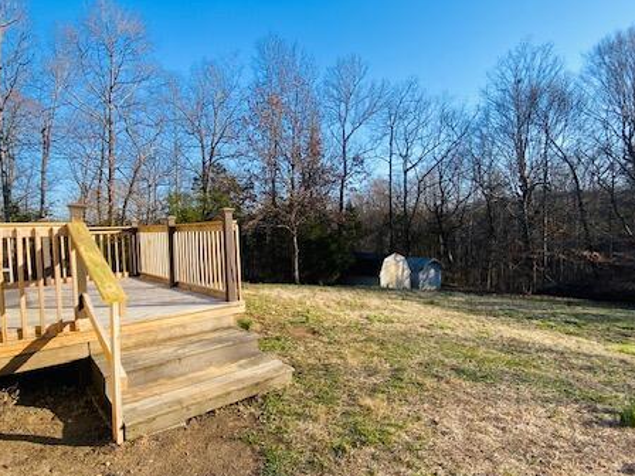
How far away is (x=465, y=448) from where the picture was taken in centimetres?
278

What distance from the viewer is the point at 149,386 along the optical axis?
3.04 metres

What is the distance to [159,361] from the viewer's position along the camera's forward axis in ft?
10.4

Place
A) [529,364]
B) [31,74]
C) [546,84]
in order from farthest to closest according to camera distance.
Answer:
[546,84] > [31,74] > [529,364]

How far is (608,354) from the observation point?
544 centimetres

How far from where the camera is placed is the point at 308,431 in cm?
287

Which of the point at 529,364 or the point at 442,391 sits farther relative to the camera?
the point at 529,364

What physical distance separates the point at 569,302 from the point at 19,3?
22232mm

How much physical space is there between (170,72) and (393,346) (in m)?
17.3

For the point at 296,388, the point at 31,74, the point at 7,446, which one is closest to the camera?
the point at 7,446

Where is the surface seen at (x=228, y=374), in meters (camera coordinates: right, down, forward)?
(-0.75, 1.14, 3.33)

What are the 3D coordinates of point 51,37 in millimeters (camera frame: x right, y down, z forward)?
(-11050, -8306, 16159)

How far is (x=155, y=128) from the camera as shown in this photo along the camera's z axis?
17.6m

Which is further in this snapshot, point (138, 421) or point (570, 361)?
point (570, 361)

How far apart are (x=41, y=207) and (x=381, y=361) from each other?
1790cm

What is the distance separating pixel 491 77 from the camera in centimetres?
1964

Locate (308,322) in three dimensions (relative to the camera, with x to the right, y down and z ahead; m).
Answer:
(-0.16, 1.24, 5.97)

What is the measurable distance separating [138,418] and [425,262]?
15.7 m

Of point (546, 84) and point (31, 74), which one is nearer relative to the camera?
point (31, 74)

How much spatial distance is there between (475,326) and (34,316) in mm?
6088

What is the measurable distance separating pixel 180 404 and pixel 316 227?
48.6 feet

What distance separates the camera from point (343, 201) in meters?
20.3

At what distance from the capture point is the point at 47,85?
16.2 meters
